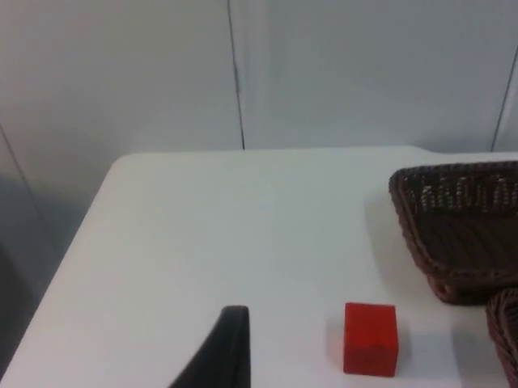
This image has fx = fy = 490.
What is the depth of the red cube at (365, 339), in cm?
43.7
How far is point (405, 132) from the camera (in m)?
0.783
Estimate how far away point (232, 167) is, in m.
0.780
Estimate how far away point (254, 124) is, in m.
0.784
